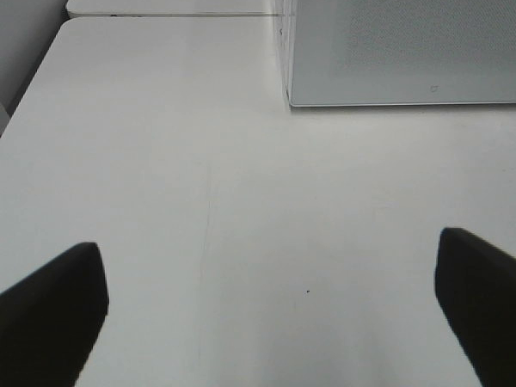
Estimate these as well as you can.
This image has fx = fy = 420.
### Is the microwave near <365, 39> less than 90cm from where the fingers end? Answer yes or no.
Yes.

